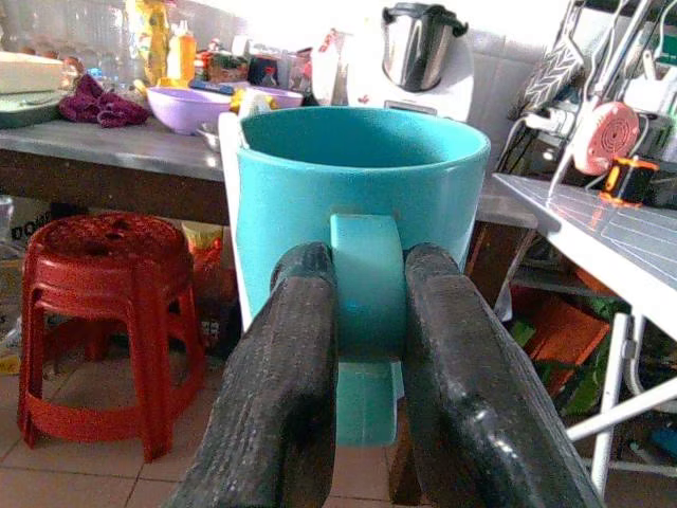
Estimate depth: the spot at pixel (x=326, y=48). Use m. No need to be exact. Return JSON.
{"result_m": 1.13}
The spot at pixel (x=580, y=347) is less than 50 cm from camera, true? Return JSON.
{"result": false}
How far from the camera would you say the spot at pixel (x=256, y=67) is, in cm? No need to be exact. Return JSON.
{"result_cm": 112}
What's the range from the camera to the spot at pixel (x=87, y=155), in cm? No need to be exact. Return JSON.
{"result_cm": 59}
